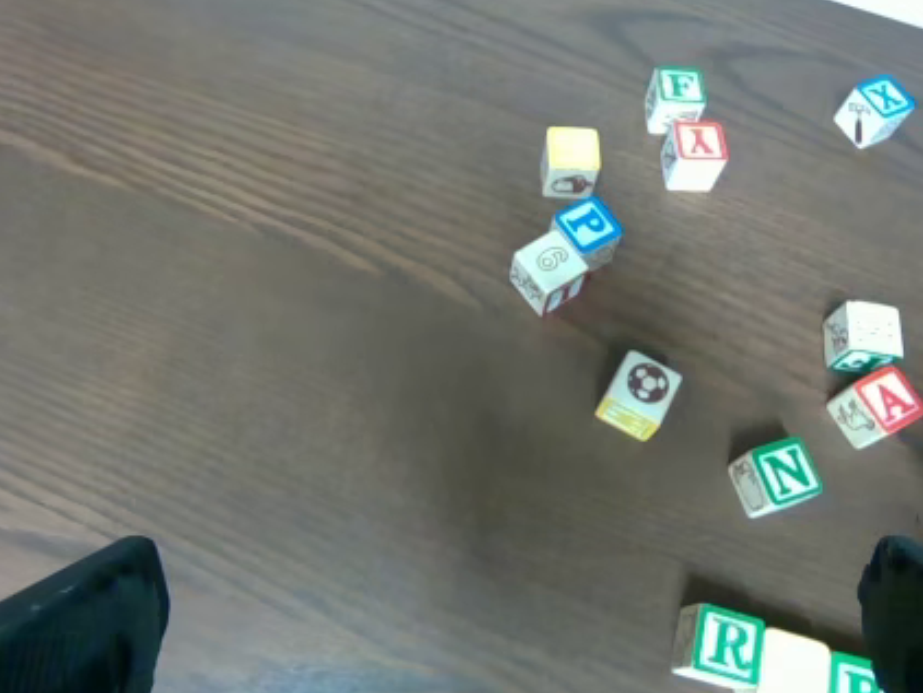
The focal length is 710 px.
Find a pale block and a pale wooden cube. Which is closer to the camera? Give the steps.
Pale block: pixel (674, 99), depth ≈ 44.2 cm
Pale wooden cube: pixel (646, 383), depth ≈ 35.6 cm
Comparison: 35.6 < 44.2
Closer: pale wooden cube
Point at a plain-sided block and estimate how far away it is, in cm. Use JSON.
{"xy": [860, 326], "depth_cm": 38.3}
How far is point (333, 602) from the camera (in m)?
0.328
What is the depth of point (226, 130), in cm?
43.8
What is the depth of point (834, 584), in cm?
35.2
